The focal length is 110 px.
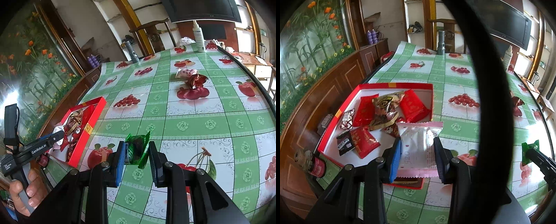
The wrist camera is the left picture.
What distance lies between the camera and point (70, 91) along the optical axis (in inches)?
44.78

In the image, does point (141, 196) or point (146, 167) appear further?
point (146, 167)

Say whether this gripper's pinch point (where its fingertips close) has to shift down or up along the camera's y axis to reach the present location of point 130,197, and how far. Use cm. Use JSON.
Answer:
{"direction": "down", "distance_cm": 10.0}

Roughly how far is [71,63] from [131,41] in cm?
92.2

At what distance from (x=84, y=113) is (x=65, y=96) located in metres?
1.001

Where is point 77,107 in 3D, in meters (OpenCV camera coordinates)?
(-0.284, -0.046, 0.458)

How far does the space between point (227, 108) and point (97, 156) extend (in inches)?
12.53

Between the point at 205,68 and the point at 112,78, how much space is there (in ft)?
1.573

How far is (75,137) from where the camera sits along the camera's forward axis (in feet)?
0.925

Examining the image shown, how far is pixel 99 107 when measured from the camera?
1.152ft

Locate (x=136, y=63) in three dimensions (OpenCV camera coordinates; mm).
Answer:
(-4, -329, 599)

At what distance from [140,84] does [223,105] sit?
0.285m

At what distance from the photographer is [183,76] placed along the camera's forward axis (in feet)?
0.935

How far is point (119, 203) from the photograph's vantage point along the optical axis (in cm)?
13.9

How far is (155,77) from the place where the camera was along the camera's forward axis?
37.1 cm

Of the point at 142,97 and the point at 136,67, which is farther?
the point at 136,67

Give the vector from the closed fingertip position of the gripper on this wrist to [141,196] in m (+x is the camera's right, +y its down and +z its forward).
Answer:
(0.007, 0.094, 0.009)

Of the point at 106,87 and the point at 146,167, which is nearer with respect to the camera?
the point at 146,167

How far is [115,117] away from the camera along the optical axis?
0.999 feet

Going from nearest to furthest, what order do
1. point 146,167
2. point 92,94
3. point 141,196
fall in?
1. point 141,196
2. point 146,167
3. point 92,94

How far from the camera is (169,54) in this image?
0.497 meters

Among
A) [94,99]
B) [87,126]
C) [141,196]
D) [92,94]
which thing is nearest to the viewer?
[141,196]

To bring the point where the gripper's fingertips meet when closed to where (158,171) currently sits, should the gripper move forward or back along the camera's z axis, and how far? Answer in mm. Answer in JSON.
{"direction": "back", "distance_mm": 62}

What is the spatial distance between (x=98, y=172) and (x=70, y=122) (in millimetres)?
326

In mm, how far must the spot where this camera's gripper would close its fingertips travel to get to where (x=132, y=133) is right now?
110

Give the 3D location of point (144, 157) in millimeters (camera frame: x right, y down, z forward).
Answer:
(8, 41, 103)

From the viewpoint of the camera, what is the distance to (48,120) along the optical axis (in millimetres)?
845
